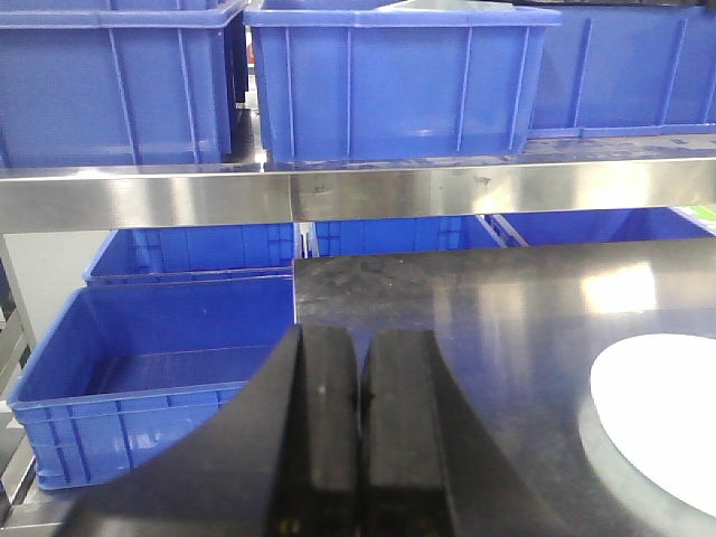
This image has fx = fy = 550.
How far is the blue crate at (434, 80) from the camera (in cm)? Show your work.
Physical size ≈ 31.9 cm
Edges: (257, 80), (536, 80)
Size in pixels = 536 - 257 = 279 px
Depth = focal length × physical size / size in pixels = 550 × 31.9 / 279 = 62.9 cm
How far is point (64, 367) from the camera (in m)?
0.94
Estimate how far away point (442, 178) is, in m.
0.60
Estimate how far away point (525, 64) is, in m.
0.63
